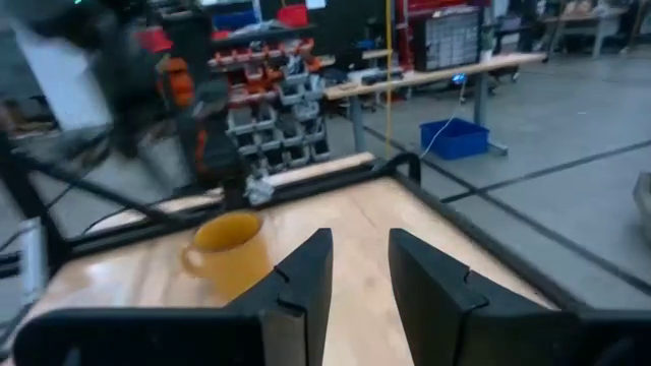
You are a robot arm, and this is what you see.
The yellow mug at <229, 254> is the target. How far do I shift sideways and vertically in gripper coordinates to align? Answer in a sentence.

Move 14.5cm to the left and 19.3cm down.

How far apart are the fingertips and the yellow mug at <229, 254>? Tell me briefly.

38.4cm from the fingertips.

